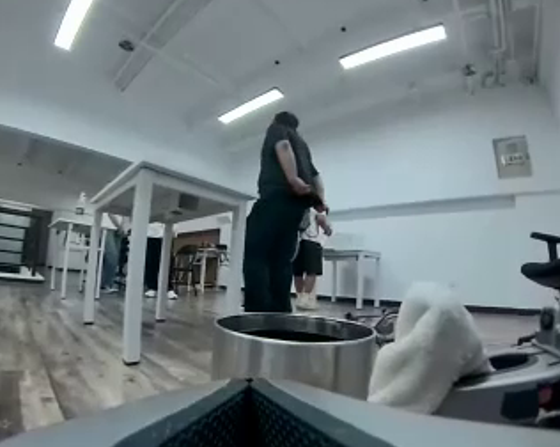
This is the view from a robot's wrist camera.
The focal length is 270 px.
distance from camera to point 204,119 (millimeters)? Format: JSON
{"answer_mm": 4830}
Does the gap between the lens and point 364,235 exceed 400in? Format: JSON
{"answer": false}
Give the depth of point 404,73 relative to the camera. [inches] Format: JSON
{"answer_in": 138.8}
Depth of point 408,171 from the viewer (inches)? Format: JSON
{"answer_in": 149.4}
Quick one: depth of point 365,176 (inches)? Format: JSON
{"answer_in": 164.2}
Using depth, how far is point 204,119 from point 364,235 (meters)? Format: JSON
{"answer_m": 3.514}
